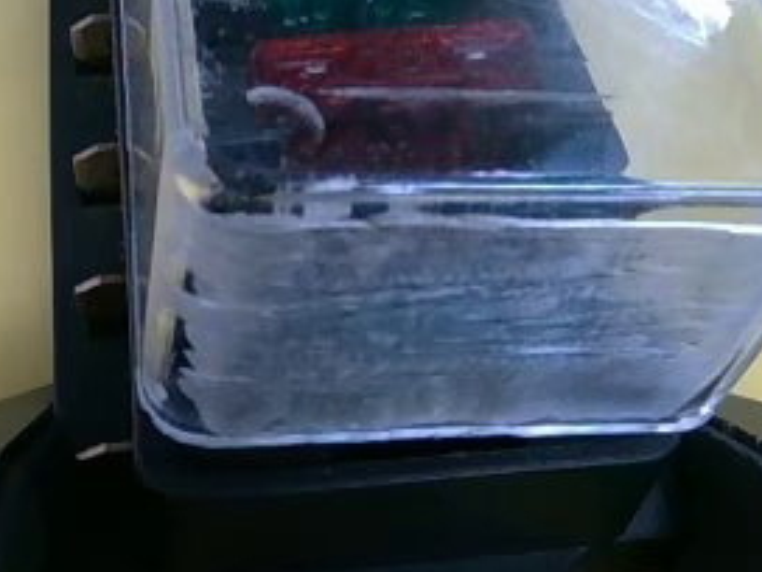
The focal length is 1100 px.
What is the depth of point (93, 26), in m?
0.104
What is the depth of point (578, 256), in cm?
6.5
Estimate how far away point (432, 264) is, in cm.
6.4
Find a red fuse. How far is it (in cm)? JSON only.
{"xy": [413, 99], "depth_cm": 6.7}
